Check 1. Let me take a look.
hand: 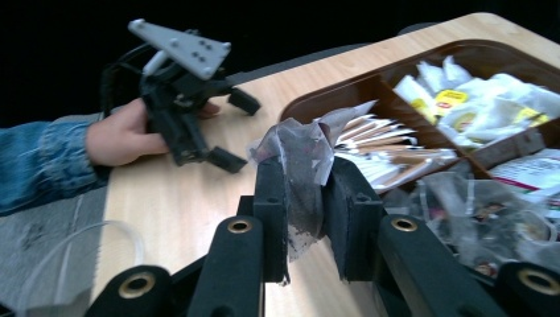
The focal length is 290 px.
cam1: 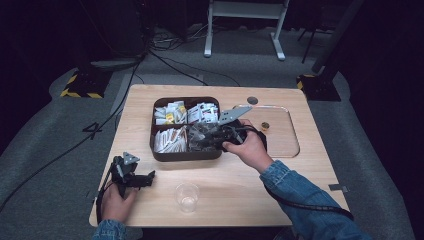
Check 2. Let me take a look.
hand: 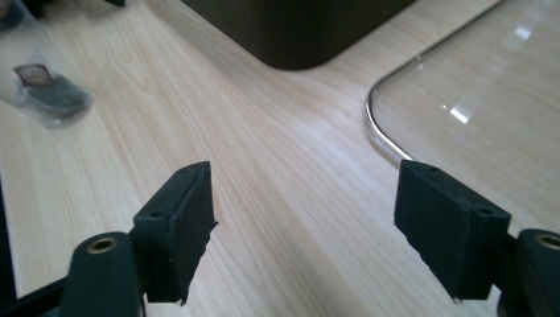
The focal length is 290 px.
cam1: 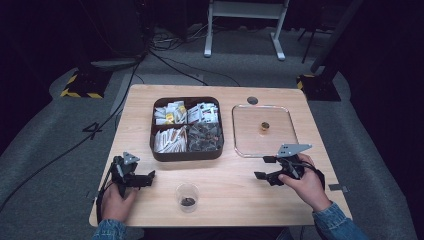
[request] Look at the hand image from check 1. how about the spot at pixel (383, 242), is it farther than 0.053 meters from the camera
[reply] Yep
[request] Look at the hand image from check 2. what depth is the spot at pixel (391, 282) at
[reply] About 0.149 meters
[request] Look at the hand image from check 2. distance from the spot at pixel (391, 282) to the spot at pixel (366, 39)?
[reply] About 0.195 meters
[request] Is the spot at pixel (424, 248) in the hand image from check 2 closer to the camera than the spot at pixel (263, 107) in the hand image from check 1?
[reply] Yep
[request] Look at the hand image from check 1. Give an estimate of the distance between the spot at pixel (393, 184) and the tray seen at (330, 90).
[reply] About 0.122 meters
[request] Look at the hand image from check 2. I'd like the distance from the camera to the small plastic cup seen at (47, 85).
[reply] About 0.221 meters
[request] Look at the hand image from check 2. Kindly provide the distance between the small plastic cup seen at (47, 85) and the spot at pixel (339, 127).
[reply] About 0.226 meters
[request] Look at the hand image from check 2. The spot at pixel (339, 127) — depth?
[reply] About 0.202 meters
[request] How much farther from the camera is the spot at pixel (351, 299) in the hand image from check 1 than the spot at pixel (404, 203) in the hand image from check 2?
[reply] 0.125 meters
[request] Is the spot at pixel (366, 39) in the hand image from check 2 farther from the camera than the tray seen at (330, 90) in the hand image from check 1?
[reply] Nope
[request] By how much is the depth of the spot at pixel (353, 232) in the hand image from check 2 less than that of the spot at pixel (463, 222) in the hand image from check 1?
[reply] 0.033 meters
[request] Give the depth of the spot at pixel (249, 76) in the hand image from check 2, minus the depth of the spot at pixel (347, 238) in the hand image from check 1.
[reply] 0.163 meters
